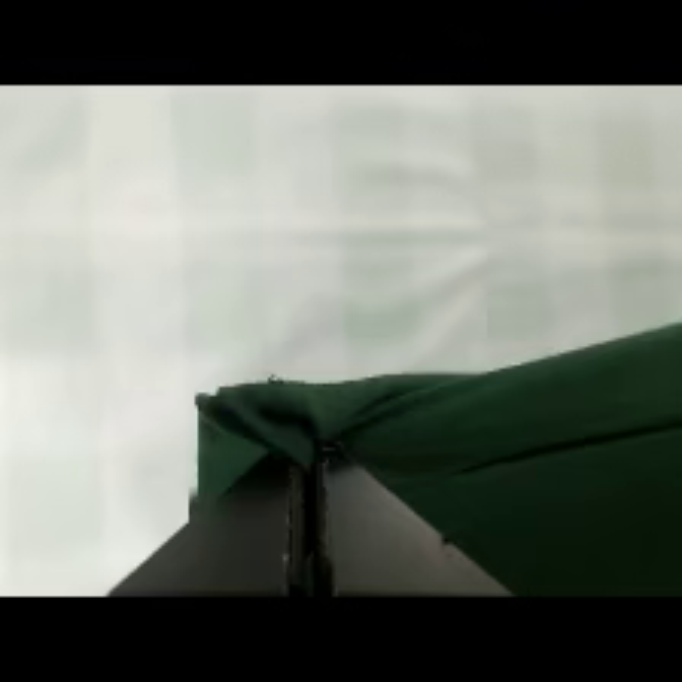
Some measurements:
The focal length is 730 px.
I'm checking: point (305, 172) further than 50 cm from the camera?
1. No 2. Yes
1
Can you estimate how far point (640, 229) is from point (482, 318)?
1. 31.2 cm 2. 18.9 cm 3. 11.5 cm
3
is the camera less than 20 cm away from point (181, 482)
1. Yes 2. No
2
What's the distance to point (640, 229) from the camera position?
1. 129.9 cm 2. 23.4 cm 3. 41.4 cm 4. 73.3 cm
3
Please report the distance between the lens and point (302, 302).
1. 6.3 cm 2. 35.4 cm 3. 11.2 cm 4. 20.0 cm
2
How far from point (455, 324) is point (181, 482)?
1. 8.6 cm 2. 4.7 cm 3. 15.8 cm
3
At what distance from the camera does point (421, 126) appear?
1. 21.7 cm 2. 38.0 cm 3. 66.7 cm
2
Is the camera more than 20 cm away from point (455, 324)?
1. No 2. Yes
2
